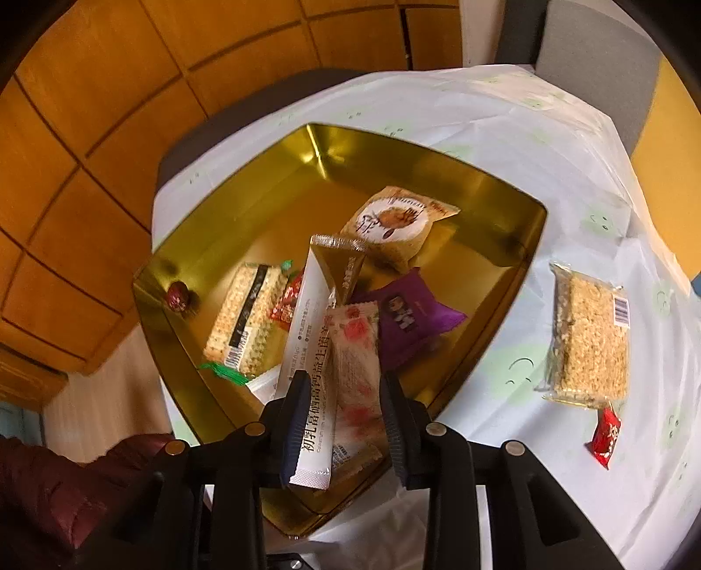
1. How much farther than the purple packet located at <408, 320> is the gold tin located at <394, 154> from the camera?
It's 7.4 cm farther away.
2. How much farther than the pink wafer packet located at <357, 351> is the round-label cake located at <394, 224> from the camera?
It's 3.8 cm farther away.
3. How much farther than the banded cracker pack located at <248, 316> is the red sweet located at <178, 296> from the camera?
It's 4.8 cm farther away.
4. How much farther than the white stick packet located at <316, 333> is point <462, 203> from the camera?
It's 4.2 cm farther away.
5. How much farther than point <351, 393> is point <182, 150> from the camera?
It's 32.2 cm farther away.
